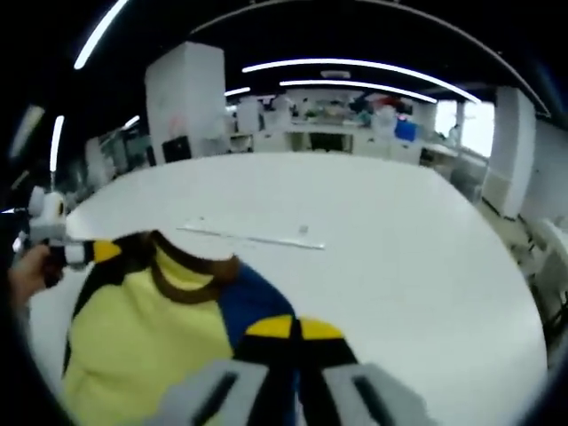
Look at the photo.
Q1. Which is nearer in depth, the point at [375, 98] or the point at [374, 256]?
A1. the point at [374, 256]

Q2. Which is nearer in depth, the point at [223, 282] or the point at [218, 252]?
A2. the point at [223, 282]

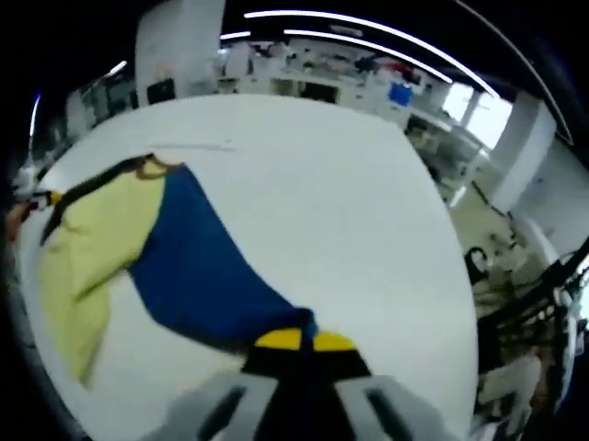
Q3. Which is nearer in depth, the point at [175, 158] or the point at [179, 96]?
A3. the point at [175, 158]

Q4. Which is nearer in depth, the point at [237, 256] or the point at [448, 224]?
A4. the point at [237, 256]

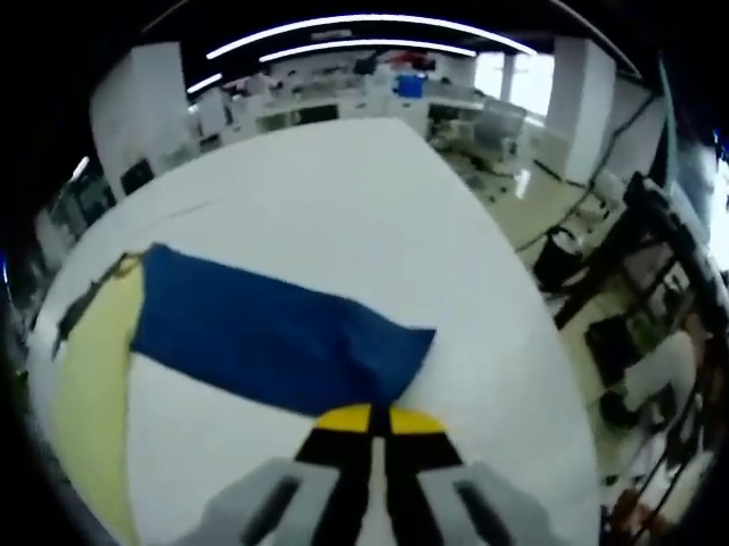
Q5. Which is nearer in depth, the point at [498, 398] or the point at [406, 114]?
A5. the point at [498, 398]

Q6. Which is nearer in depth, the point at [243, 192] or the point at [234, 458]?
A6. the point at [234, 458]

